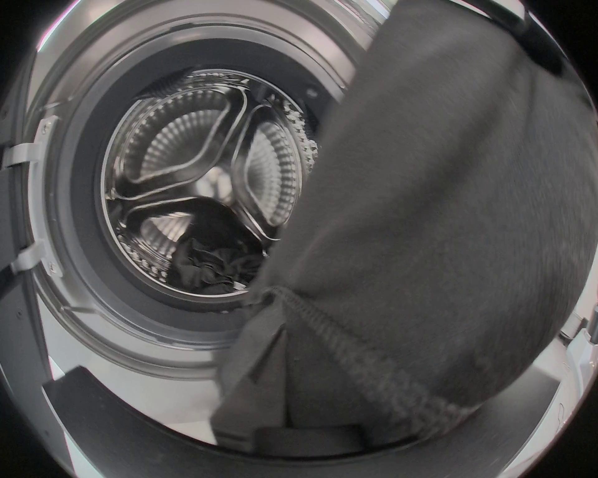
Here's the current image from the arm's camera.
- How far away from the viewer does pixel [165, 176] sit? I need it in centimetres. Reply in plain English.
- Seen from the camera, pixel [165, 176] lies at a depth of 28.0 cm.
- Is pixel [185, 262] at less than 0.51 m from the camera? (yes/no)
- Yes
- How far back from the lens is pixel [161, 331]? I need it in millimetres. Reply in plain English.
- The distance from the camera to pixel [161, 331] is 124 mm.
